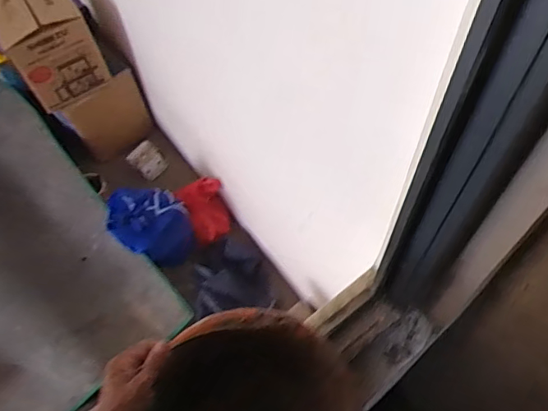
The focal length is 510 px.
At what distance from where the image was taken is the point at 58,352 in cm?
144.2

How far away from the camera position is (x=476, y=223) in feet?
1.823

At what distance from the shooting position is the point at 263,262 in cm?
160.1

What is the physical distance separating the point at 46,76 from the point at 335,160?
94.4 cm

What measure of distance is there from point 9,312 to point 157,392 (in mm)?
1024

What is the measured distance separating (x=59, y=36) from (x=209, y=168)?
0.611m

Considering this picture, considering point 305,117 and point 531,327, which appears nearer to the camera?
point 531,327

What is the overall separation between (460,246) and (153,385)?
38.1 centimetres

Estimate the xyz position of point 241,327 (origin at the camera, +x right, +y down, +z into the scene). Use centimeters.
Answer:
(-3.7, 14.1, 58.4)

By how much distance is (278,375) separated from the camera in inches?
23.46

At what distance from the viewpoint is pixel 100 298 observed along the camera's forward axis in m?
1.483

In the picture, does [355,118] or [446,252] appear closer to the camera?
[446,252]

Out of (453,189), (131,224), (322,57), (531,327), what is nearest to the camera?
(453,189)

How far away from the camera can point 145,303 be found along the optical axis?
1512 mm

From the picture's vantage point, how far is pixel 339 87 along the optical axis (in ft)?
6.092

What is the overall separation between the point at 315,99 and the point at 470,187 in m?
1.423

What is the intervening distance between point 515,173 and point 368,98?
1.375 meters

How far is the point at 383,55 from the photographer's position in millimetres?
1738

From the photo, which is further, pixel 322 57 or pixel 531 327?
pixel 322 57

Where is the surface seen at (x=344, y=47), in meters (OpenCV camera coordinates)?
(0.246, -0.551, 1.762)

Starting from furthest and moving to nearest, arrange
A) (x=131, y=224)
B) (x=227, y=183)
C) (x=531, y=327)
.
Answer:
(x=227, y=183) → (x=131, y=224) → (x=531, y=327)

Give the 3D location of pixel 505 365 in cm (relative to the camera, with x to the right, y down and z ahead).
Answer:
(34.8, 24.0, 76.0)

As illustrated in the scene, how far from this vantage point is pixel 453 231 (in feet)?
1.833
